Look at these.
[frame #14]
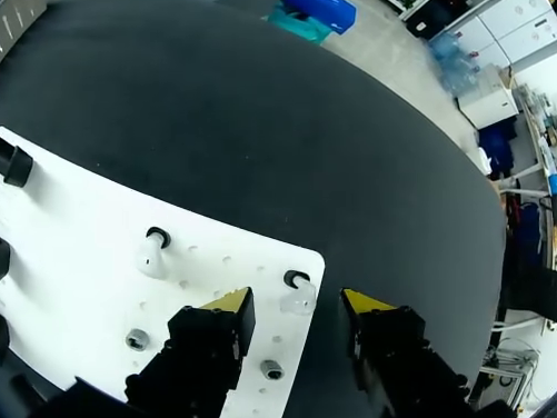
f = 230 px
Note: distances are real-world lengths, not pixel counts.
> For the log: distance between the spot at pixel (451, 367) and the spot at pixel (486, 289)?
130 millimeters
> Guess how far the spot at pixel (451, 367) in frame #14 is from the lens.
188 millimeters
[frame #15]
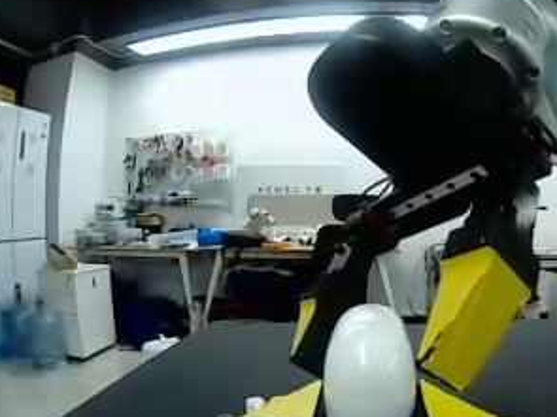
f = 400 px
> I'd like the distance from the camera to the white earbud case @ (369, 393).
85 millimeters
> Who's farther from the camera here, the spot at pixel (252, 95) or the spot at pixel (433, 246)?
The spot at pixel (252, 95)
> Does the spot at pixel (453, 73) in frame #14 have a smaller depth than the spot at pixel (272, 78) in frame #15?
Yes
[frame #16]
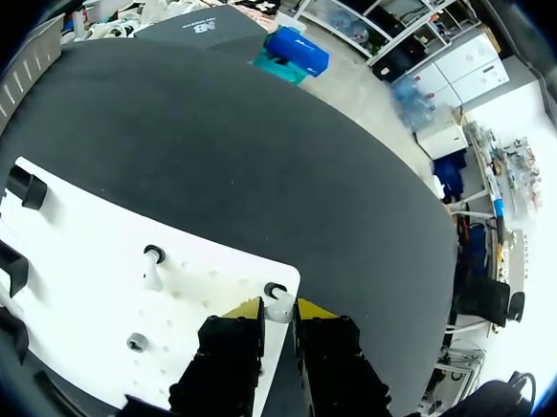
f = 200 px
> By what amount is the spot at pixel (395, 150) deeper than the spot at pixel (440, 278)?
1409 millimeters
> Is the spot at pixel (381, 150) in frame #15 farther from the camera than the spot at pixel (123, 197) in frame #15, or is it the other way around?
The spot at pixel (123, 197) in frame #15
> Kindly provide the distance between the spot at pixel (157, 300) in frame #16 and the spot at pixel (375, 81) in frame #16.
2809 millimeters
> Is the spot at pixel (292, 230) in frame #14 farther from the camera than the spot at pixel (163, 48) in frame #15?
No
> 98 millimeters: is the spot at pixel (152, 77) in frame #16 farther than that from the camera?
Yes
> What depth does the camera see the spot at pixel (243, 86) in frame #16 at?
173 millimeters
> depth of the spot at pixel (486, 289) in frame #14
232 millimeters
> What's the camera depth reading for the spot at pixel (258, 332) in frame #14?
125 millimeters
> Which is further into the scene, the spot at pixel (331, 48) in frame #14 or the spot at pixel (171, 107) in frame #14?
The spot at pixel (331, 48) in frame #14
